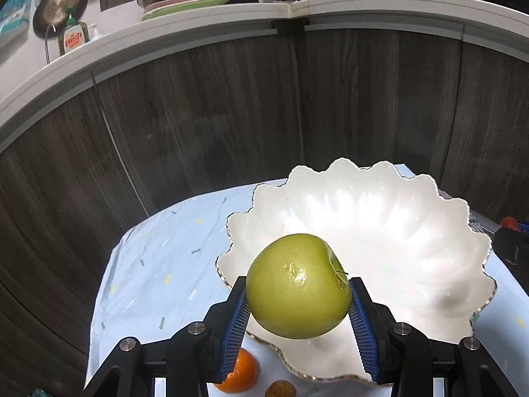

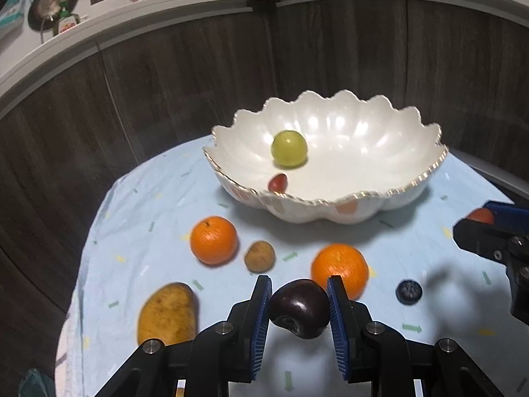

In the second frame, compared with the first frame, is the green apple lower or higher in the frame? higher
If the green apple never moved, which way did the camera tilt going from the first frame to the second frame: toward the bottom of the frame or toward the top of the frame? toward the bottom of the frame
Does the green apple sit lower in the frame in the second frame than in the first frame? no
